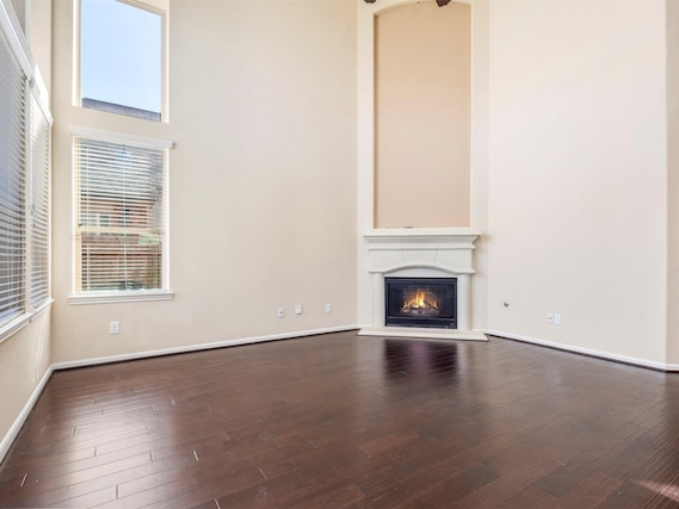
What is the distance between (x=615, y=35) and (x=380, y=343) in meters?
4.26

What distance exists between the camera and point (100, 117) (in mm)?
3669

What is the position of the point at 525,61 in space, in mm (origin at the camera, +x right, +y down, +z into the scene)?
(2397, -2482, 4461)

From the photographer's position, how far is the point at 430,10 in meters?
5.20

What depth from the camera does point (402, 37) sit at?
528 centimetres

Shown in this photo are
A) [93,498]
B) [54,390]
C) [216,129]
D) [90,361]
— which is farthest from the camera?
[216,129]

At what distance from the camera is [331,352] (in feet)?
13.4

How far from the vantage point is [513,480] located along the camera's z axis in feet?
5.57

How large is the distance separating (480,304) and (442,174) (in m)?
1.94

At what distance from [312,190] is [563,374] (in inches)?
143

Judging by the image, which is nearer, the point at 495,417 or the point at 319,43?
the point at 495,417

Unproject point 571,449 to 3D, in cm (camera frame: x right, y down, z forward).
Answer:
(131, 111, 196)

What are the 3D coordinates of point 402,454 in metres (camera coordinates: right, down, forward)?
(0.35, 1.11, 1.95)

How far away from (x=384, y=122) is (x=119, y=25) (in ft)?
11.1

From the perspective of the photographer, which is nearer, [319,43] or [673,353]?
[673,353]

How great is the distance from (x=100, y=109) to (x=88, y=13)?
0.97 m

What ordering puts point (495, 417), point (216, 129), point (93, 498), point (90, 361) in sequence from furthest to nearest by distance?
1. point (216, 129)
2. point (90, 361)
3. point (495, 417)
4. point (93, 498)

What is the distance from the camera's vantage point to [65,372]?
135 inches

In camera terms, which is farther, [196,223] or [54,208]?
[196,223]

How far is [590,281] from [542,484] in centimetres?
292

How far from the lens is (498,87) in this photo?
15.7 feet

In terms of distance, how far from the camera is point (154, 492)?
5.54 ft

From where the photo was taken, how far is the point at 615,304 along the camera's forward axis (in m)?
3.61
